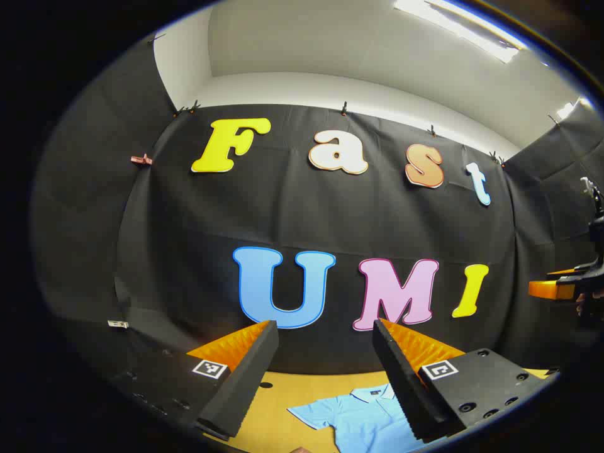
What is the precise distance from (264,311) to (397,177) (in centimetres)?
77.7

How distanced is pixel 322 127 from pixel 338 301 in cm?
80.3

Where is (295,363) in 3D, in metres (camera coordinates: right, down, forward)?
(-0.050, 0.624, 0.632)

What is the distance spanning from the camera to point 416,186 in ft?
2.364

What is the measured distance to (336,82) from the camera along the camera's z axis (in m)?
1.034

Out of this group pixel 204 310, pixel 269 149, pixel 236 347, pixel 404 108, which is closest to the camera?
pixel 236 347

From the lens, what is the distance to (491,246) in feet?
2.135

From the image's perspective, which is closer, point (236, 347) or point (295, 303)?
point (236, 347)

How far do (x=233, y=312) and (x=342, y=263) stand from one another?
17.23 inches

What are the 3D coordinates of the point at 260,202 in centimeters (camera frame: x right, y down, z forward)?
(-14.9, -9.7, 69.6)

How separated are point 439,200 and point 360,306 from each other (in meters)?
0.596

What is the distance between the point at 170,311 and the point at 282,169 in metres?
0.782

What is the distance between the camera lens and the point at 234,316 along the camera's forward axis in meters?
0.626

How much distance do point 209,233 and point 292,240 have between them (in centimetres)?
30.3

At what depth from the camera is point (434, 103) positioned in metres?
1.031

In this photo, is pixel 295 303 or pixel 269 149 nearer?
pixel 295 303

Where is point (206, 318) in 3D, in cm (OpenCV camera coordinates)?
(-37.2, 38.5, 62.4)

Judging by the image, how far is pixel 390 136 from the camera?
30.62 inches

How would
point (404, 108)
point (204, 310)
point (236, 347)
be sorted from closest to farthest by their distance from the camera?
point (236, 347) < point (204, 310) < point (404, 108)

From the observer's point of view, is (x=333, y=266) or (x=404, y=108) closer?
(x=333, y=266)

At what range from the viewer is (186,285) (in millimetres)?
640

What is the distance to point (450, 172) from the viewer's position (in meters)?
0.735

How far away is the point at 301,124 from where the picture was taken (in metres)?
0.777
